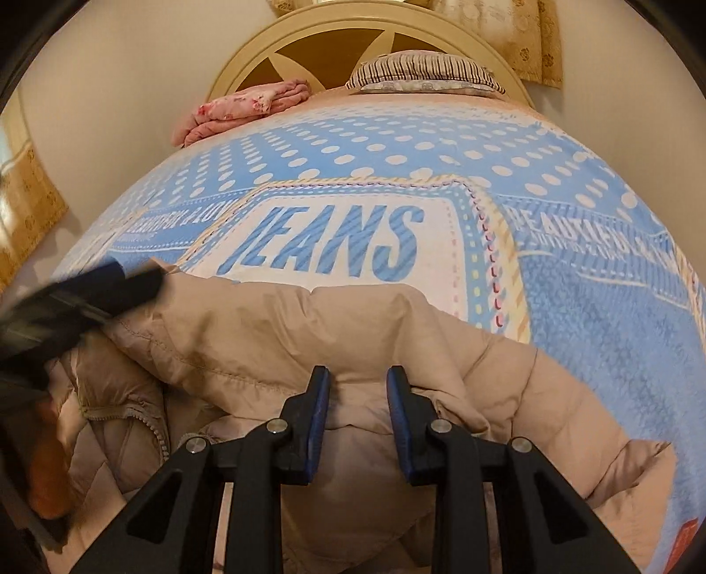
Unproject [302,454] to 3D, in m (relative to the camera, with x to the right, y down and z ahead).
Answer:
(-0.015, 0.042, 0.067)

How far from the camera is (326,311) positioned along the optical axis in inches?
4.76

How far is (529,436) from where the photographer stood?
92 mm

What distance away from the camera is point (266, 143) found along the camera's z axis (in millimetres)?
498

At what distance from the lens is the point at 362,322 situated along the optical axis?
117 millimetres

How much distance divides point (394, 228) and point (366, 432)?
0.579ft

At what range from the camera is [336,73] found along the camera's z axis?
99.2 centimetres

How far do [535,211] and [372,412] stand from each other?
10.11 inches

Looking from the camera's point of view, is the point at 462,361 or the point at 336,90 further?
the point at 336,90

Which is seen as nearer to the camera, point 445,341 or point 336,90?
point 445,341

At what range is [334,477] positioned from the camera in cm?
8.2

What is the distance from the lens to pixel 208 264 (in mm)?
238

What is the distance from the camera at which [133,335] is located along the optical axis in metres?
0.123

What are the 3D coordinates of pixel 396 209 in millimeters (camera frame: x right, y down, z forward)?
(38, -89, 244)

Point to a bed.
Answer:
(595, 309)

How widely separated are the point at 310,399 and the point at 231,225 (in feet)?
0.844

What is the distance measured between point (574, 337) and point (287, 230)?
0.255 metres

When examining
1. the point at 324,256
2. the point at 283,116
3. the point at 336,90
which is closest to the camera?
the point at 324,256
